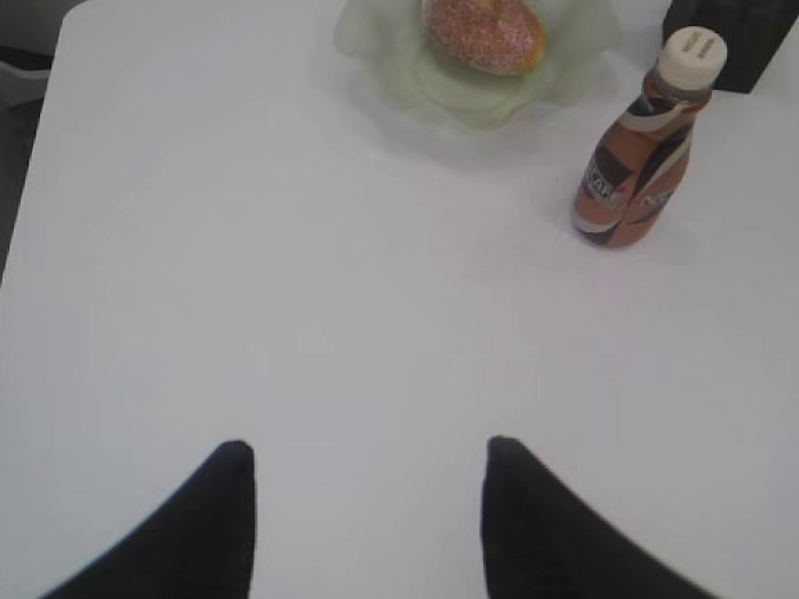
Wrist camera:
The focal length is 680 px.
The arm's lateral step to align the jaws with the coffee bottle at (637, 166) is 167 millimeters right.
Counting only the direction the gripper points, the coffee bottle at (637, 166) is ahead of the jaw tips by 323 millimeters.
In the gripper's frame, the coffee bottle at (637, 166)'s up/down displacement from the approach line is 4 millimeters up.
